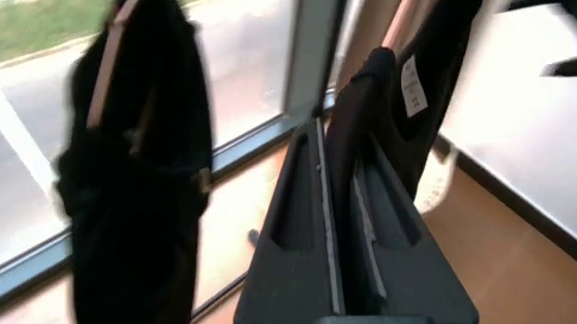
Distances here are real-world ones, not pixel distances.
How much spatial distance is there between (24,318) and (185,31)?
3.945 ft

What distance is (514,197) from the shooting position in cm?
156.8

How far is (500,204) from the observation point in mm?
1623

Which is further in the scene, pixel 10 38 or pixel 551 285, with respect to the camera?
pixel 551 285

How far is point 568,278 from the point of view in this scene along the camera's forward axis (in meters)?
1.432

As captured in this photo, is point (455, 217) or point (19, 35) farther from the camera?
point (455, 217)

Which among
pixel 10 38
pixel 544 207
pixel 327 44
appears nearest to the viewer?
pixel 10 38

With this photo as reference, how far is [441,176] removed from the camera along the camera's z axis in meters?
1.221

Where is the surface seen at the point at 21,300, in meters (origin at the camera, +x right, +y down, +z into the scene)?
(-0.828, 0.433, 1.233)

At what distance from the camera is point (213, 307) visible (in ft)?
4.162

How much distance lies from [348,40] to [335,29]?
189 mm

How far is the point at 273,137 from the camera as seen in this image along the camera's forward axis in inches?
60.48

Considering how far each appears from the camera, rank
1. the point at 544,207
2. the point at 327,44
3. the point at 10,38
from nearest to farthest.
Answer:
the point at 10,38 → the point at 327,44 → the point at 544,207

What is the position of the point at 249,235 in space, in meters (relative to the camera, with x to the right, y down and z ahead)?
(-0.138, 0.271, 1.435)

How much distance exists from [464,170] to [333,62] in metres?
0.919

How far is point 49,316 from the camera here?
121.3 cm

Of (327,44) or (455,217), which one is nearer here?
(327,44)

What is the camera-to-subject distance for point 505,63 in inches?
51.08

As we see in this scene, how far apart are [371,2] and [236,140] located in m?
0.713

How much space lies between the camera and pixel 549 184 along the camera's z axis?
1436mm

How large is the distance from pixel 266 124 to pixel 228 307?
69.9cm

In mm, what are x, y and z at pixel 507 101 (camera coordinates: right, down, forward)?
(813, -224, 1376)

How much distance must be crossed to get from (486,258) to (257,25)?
1.204 meters
